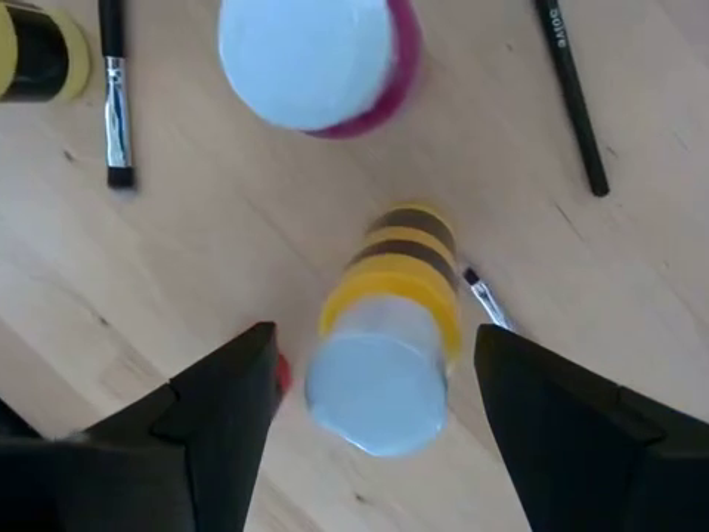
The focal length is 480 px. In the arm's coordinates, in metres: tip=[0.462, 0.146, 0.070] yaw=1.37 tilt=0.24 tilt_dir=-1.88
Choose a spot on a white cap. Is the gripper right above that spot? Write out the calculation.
White cap: pixel (306, 49)
Where the gripper would land: (382, 344)
Error right in the image ≈ -0.010 m
Error up in the image ≈ 0.059 m
Image right, in the arm's axes = (cos(yaw), sin(yaw)) = (cos(1.37), sin(1.37)) = (0.199, 0.980)
Image up, in the arm's axes = (-sin(yaw), cos(yaw)) = (-0.980, 0.199)
Move = error right * image right + error up * image up = -0.010 * (0.199, 0.980) + 0.059 * (-0.980, 0.199) = (-0.060, 0.002) m
Goal = tip + move = (0.462, 0.146) + (-0.060, 0.002) = (0.402, 0.148) m
Distance to move = sqrt((-0.060)^2 + 0.002^2) = 0.060 m
Lined up (within 0.02 m)? 0.060 >= 0.02, so no
